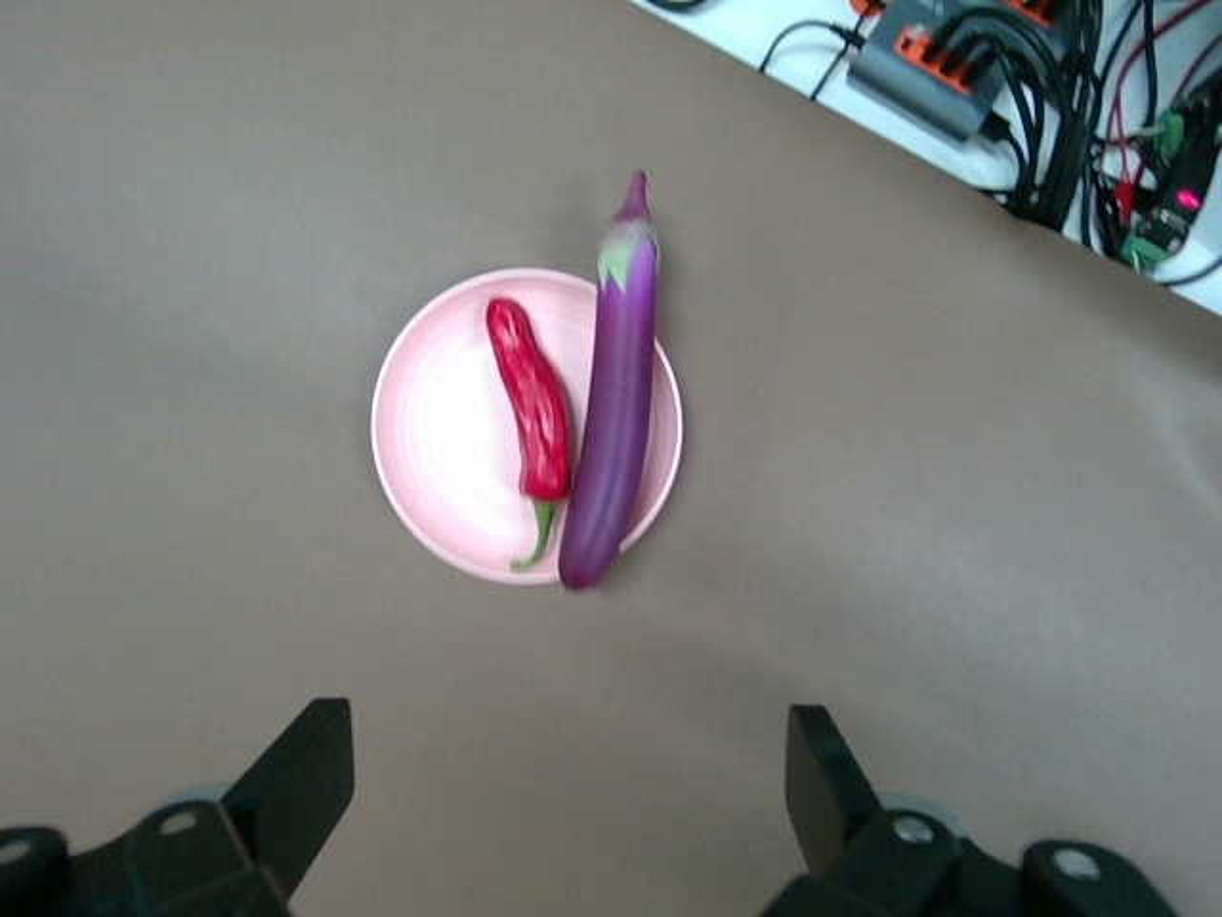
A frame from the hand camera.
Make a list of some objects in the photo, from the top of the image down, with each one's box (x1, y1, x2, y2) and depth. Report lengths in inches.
- purple eggplant: [559, 170, 659, 590], 17.3 in
- pink plate: [372, 269, 684, 585], 19.2 in
- red chili pepper: [485, 298, 571, 571], 18.0 in

